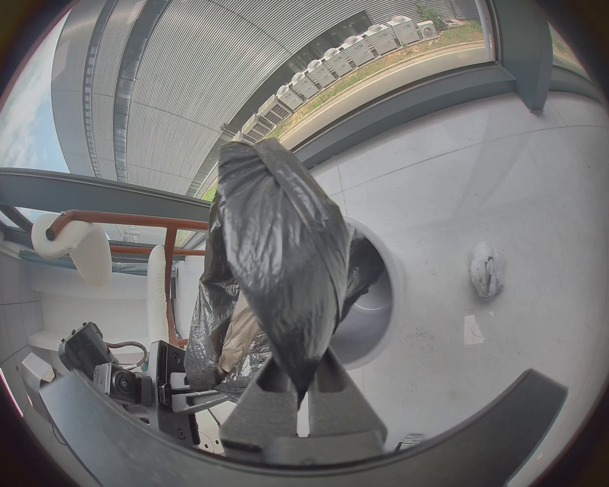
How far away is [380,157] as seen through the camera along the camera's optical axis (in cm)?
41.2

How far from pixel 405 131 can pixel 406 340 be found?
549 millimetres

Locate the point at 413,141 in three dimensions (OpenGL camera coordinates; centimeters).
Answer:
(29.6, 27.6, -34.7)

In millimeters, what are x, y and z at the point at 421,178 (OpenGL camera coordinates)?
(291, 164, -339)

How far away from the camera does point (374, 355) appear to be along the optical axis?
0.17 metres

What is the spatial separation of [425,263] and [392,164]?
10.71 inches

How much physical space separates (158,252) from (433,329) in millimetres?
701

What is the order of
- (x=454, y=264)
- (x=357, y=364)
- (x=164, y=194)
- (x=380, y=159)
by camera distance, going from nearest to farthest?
(x=357, y=364), (x=454, y=264), (x=380, y=159), (x=164, y=194)

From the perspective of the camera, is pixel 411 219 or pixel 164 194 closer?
pixel 411 219

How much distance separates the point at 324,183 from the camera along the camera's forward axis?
52.6cm

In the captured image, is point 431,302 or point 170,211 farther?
point 170,211

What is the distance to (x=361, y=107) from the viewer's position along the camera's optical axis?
0.40 meters

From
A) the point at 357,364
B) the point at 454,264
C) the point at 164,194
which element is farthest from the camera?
the point at 164,194

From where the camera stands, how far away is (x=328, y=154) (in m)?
0.50

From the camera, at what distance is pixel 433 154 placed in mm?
316

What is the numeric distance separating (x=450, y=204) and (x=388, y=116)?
0.28 m

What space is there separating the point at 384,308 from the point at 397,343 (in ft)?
0.31

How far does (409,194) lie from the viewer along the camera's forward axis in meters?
0.36

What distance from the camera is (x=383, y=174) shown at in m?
0.41

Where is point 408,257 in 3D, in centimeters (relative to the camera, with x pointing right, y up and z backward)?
(24.8, -3.3, -34.9)

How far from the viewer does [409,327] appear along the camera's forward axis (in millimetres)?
322

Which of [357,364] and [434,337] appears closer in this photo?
[357,364]

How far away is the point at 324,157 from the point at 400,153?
0.24 meters
